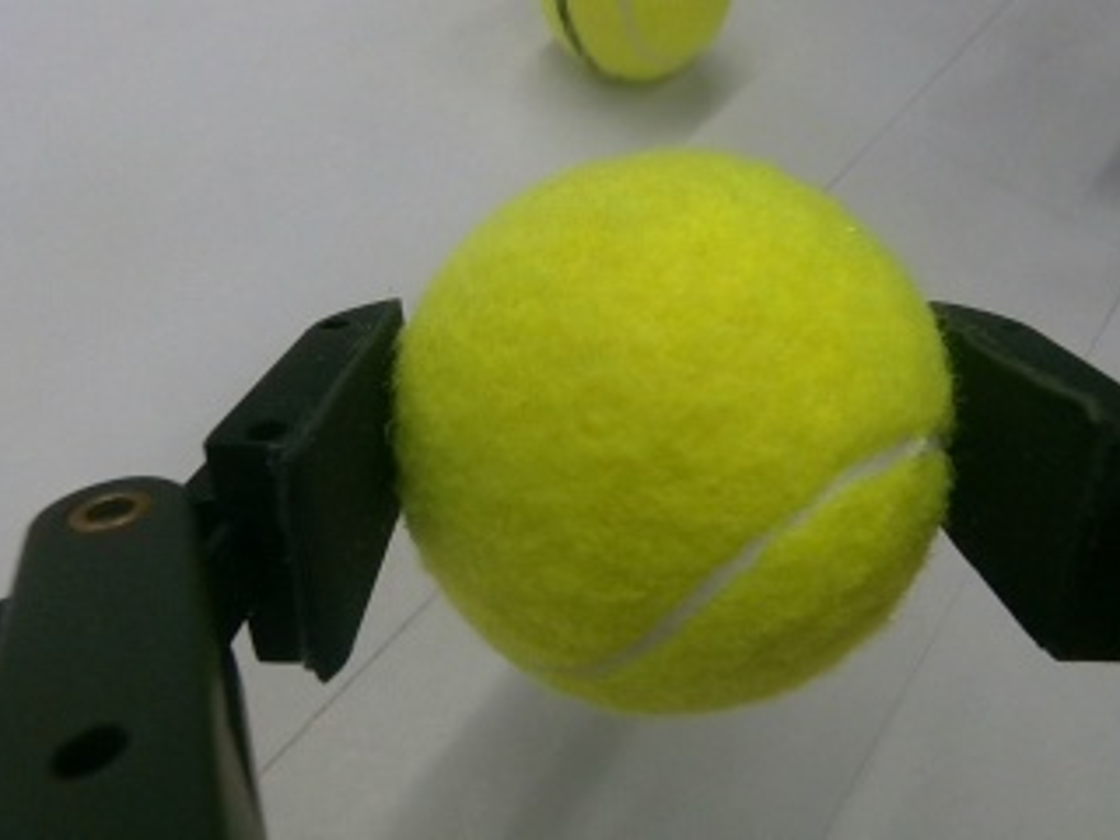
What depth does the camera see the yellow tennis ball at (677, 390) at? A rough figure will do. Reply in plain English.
The range from the camera to the yellow tennis ball at (677, 390) is 3 in.

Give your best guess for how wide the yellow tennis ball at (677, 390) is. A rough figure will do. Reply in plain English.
Side to side, the width of the yellow tennis ball at (677, 390) is about 3 in.

